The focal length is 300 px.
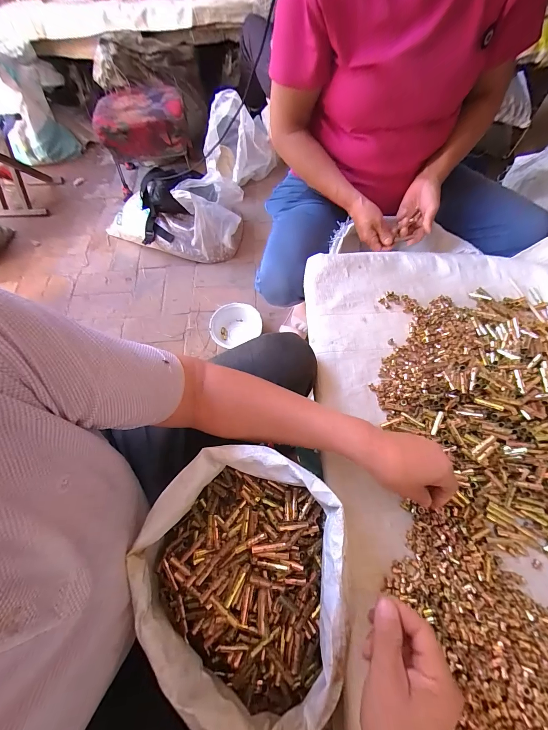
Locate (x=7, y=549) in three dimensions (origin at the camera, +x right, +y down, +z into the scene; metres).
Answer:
(-0.174, 0.120, 0.193)

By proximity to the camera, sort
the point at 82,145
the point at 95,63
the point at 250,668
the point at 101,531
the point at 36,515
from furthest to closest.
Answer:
the point at 82,145, the point at 95,63, the point at 250,668, the point at 101,531, the point at 36,515

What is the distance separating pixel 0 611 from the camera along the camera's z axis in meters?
0.180

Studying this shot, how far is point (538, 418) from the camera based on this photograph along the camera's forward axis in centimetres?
46.2

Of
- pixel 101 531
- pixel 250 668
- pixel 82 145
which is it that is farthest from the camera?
pixel 82 145

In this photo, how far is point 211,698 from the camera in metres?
0.312

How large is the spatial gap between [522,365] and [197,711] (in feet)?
2.033

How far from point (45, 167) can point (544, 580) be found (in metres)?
2.077

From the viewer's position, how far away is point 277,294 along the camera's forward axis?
0.666 metres

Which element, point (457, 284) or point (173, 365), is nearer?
point (173, 365)

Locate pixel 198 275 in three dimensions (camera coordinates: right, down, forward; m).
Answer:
(-0.286, -0.337, 1.121)

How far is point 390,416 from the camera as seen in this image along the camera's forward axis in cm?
48.9

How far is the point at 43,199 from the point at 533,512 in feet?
6.328

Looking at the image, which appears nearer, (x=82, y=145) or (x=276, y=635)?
(x=276, y=635)

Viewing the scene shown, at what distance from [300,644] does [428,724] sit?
0.150 meters

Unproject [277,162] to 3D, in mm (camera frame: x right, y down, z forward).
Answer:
(16, -930, 1362)

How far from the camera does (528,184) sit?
834 mm

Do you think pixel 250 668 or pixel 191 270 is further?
pixel 191 270

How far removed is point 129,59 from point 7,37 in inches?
17.75

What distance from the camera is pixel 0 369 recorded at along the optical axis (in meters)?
0.191

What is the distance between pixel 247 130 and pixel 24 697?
1.410 meters

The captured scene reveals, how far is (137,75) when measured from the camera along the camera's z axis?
1055mm

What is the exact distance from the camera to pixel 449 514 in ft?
1.418
